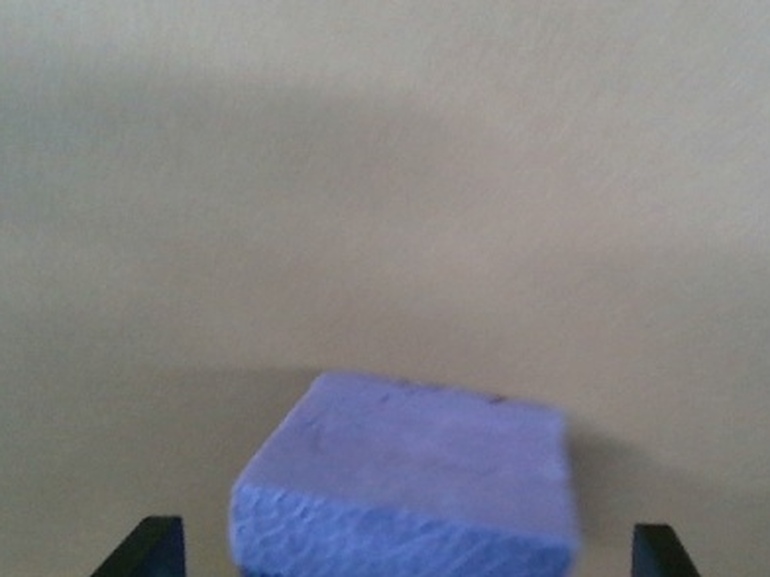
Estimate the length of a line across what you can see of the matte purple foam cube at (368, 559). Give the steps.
Real size ≈ 5.9 cm
Opposite edges: (232, 552), (567, 570)
Apparent size = sqrt((567 - 232)^2 + (570 - 552)^2) = 335 px
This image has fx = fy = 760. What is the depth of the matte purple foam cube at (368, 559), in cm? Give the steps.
Depth = focal length * real size / apparent size = 760 * 5.9 / 335 = 13.4 cm
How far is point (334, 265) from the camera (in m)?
0.180
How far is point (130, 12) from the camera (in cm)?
17.1
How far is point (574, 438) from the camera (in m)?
0.184
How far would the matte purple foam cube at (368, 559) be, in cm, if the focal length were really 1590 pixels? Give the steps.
Depth = focal length * real size / apparent size = 1590 * 5.9 / 335 = 28.0 cm
